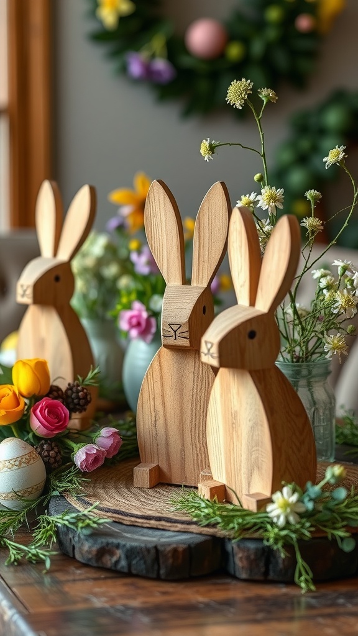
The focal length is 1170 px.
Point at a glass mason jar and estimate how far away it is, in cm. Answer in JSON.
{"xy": [315, 400], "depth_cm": 107.3}
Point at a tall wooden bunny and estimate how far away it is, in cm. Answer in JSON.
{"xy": [253, 375], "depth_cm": 91.8}
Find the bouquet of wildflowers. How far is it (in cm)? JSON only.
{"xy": [332, 281], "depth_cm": 101.8}
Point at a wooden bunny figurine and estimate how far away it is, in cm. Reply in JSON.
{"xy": [179, 341], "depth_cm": 98.0}
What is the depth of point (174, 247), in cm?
99.6
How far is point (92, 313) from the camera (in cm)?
142.7
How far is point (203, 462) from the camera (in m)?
1.00
